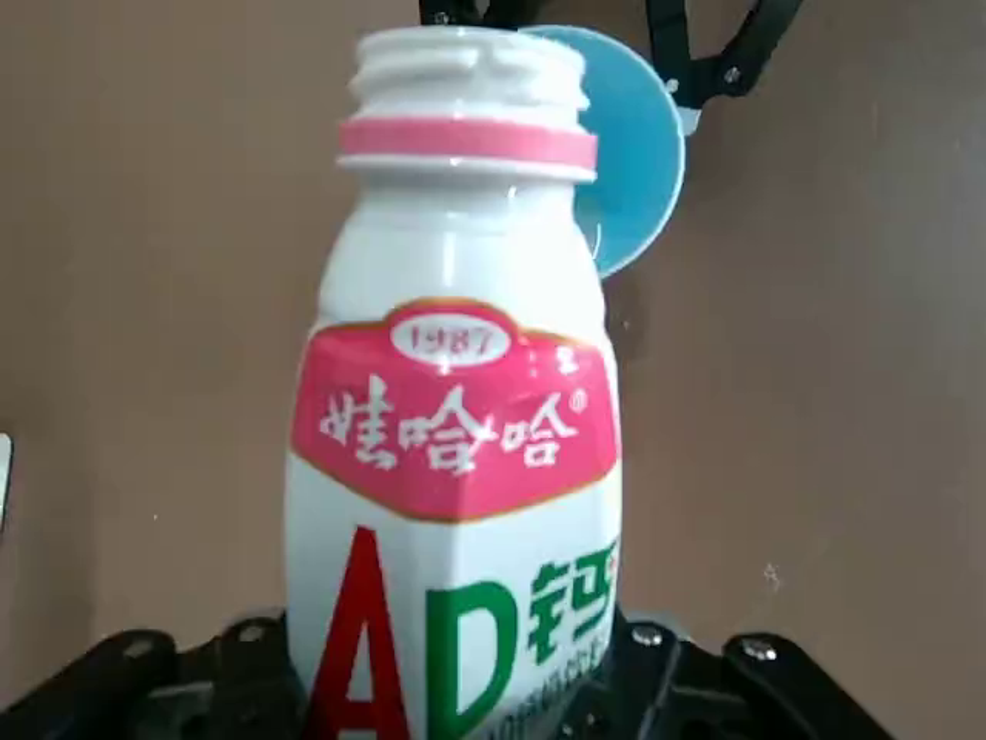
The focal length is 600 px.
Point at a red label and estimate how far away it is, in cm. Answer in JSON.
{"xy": [453, 415], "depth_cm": 7.3}
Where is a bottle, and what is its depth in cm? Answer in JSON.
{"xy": [453, 512], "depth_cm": 7.4}
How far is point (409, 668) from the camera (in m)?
0.080
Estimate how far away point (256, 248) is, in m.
0.253
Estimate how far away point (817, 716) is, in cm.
8.4
